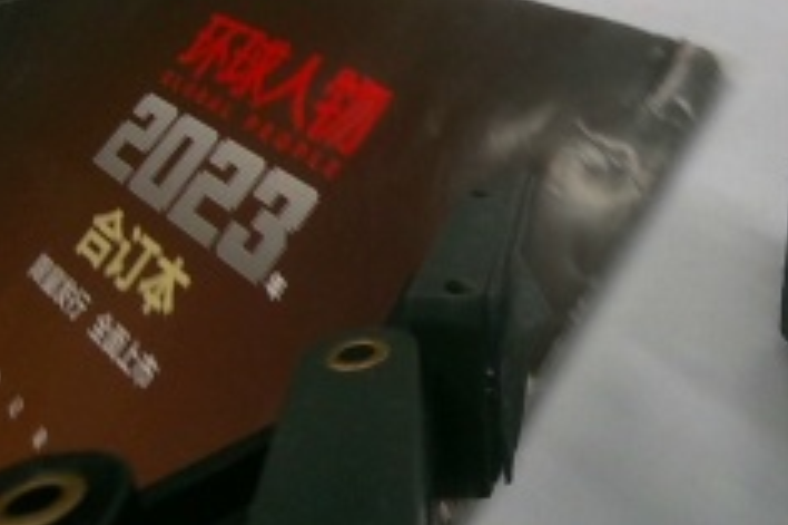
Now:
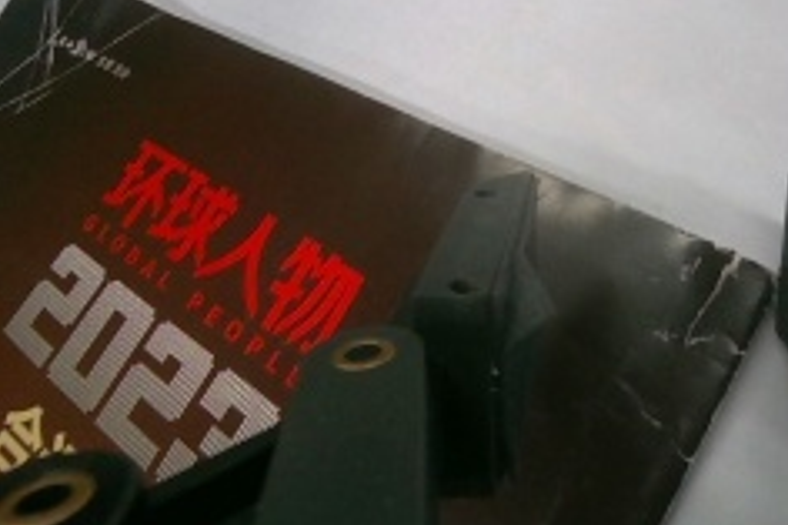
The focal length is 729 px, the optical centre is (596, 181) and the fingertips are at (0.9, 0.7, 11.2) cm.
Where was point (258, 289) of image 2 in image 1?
[305, 109]
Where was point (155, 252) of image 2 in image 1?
[220, 92]
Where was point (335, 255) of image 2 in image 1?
[369, 80]
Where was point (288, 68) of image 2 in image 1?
out of view
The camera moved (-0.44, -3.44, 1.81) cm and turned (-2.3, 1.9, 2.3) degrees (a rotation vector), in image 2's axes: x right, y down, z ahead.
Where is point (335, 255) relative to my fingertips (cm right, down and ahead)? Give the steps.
Match in image 1: (369, 80)
Lens distortion: small
Without the rotation = (369, 80) rotated by (2.3, -1.9, -2.3) degrees = (336, 59)
Shift in y = 59 - 255 = -196 px
Pixels from centre = 59 - 181 = -122 px
Depth = (focal length * move down - pixels from centre * move ahead) / shift = (729 * (-3.44) - (-122) * 1.81) / (-196) = (-2507.76 - (-220.82)) / (-196) = -2286.94 / (-196) = 11.7 cm
Right of the camera = (x - centre x) * depth / focal length = (335 - 596) * 11.7 / 729 = -4.2 cm
Down from the camera = (y - centre y) * depth / focal length = (255 - 181) * 11.7 / 729 = 1.2 cm
Offset = (right, down, depth) - fingertips = (-4.2, 1.2, 11.7) - (0.9, 0.7, 11.2) = (-5.1, 0.5, 0.5) cm
Between the fingers? no
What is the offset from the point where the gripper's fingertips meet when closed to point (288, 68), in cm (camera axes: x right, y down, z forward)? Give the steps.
Match in image 1: out of view, so can't triangulate
Depth by eye: about 16.1 cm
Right of the camera = (x - centre x) * depth / focal length = (288 - 596) * 16.1 / 729 = -6.8 cm
Down from the camera = (y - centre y) * depth / focal length = (68 - 181) * 16.1 / 729 = -2.5 cm
Offset = (right, down, depth) - fingertips = (-6.8, -2.5, 16.1) - (0.9, 0.7, 11.2) = (-7.7, -3.2, 4.9) cm
Between the fingers? no
